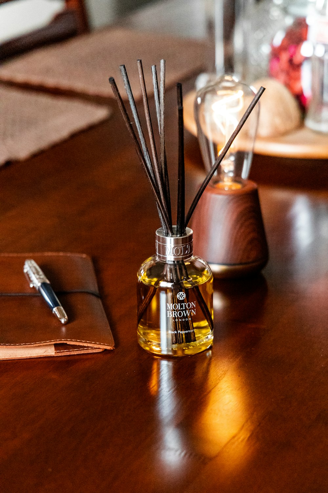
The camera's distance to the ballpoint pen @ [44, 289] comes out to 942 millimeters.
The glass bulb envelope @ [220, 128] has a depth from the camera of 1077 millimeters.
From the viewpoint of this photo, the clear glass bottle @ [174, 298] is 860 millimeters away.
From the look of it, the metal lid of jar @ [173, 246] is 849 millimeters from the camera.
